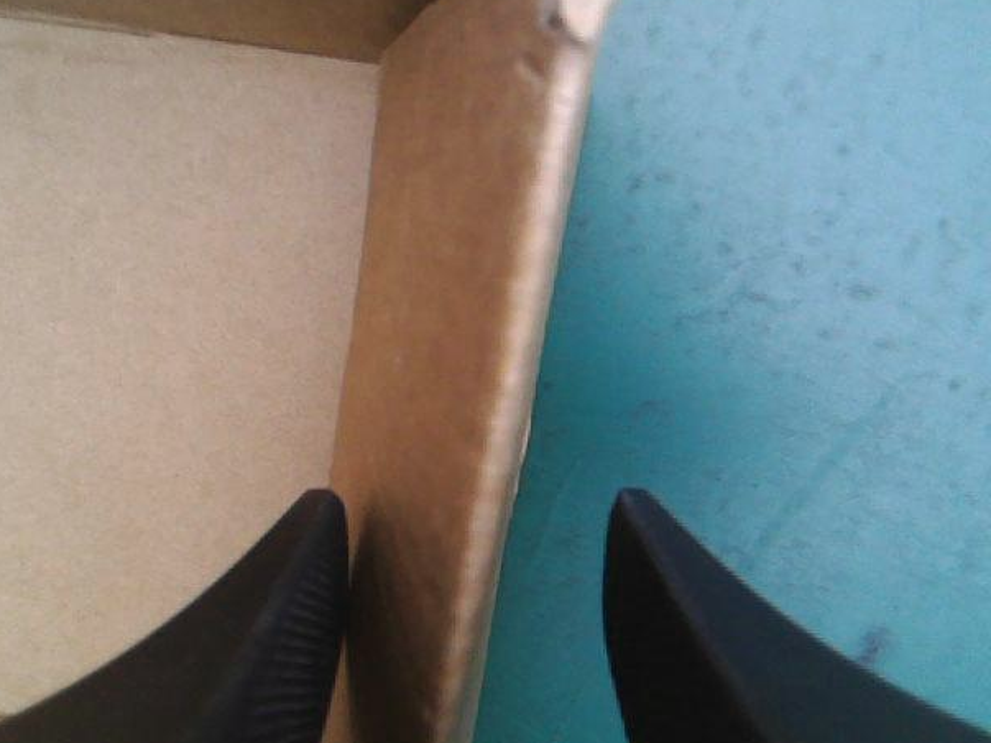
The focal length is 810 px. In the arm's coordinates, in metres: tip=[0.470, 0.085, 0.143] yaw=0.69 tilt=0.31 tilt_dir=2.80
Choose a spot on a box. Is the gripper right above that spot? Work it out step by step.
Box: at (252, 212)
Going straight down, the gripper lands at: (472, 548)
Gap right in the picture ≈ -0.060 m
Gap up in the picture ≈ 0.052 m
Picture right, in the arm's axes = (cos(yaw), sin(yaw)) = (cos(0.69), sin(0.69)) = (0.771, 0.637)
Picture up, in the arm's axes = (-sin(yaw), cos(yaw)) = (-0.637, 0.771)
Move = gap right * picture right + gap up * picture up = -0.060 * (0.771, 0.637) + 0.052 * (-0.637, 0.771) = (-0.079, 0.002) m
Target = tip + move = (0.470, 0.085) + (-0.079, 0.002) = (0.391, 0.087) m
Length of the move = sqrt((-0.079)^2 + 0.002^2) = 0.079 m
Lined up (within 0.02 m)? 0.079 >= 0.02, so no
